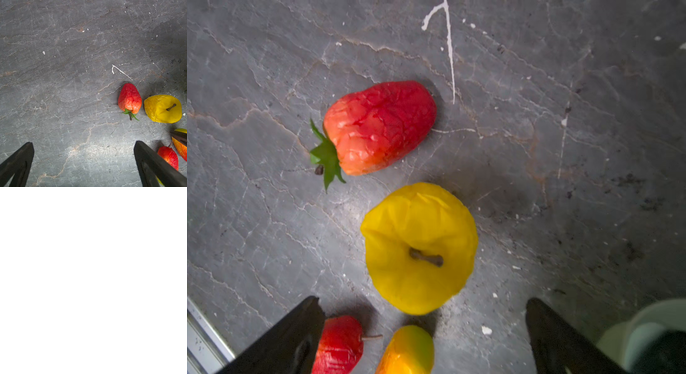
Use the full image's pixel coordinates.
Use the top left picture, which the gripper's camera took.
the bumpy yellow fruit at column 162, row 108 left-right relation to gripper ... Right
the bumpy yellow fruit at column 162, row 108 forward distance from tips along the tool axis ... 12.4 cm
